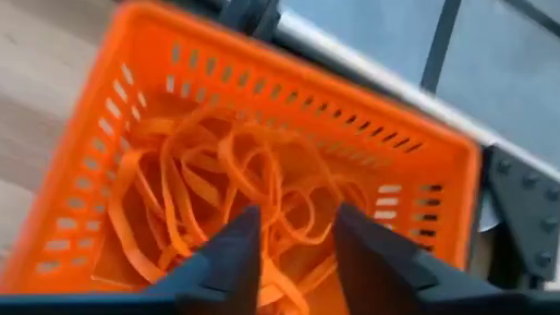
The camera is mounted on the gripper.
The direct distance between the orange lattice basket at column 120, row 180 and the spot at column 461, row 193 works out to 5.7 inches.
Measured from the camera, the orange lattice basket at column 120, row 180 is 5.5 inches away.
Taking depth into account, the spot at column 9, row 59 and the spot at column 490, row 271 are 10.9 inches apart.
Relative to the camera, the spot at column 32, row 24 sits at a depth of 6.2 inches.
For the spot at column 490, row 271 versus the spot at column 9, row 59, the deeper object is the spot at column 490, row 271.
